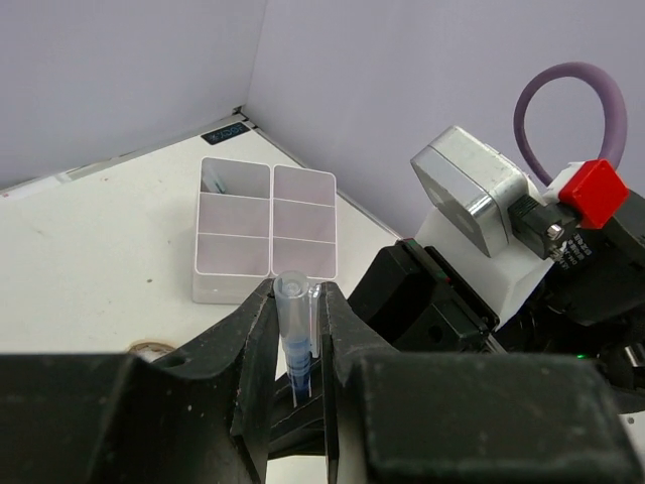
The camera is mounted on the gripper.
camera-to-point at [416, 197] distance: 74 cm
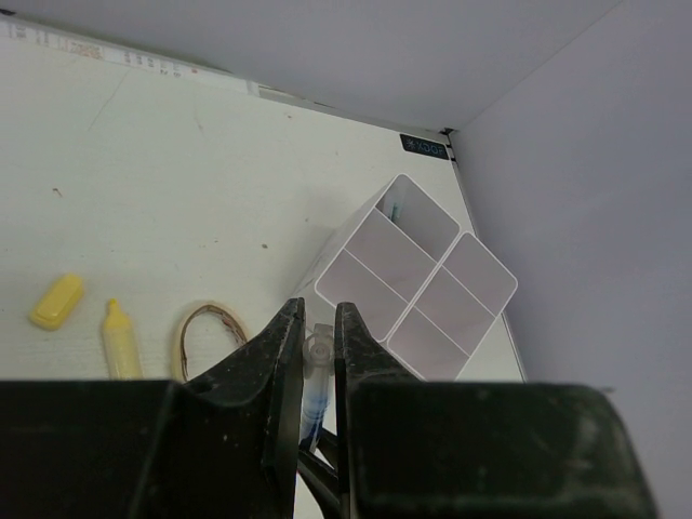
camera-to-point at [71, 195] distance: 39 cm
